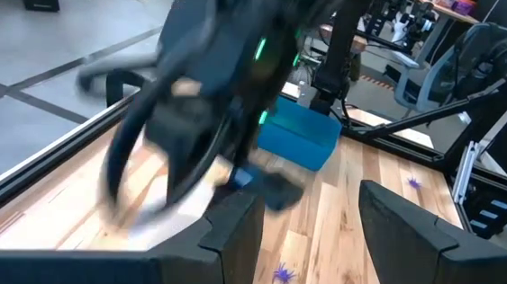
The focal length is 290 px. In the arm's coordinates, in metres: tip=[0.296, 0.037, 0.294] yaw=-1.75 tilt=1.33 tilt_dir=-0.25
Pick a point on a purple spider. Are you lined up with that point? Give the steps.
Purple spider: at (283, 275)
Going straight down, the gripper lands: below the picture
Gap right in the picture ≈ 0.067 m
Gap up in the picture ≈ 0.154 m
Picture right, in the arm's axes = (cos(yaw), sin(yaw)) = (cos(-1.75), sin(-1.75)) = (-0.178, -0.984)
Picture up, in the arm's axes = (-sin(yaw), cos(yaw)) = (0.984, -0.178)
Move = gap right · picture right + gap up · picture up = 0.067 · (-0.178, -0.984) + 0.154 · (0.984, -0.178) = (0.140, -0.093) m
Target = tip + move = (0.296, 0.037) + (0.140, -0.093) = (0.436, -0.056) m
Distance to move = √(0.140² + (-0.093)²) = 0.168 m
Lined up (within 0.02 m)? 0.168 ≥ 0.02, so no
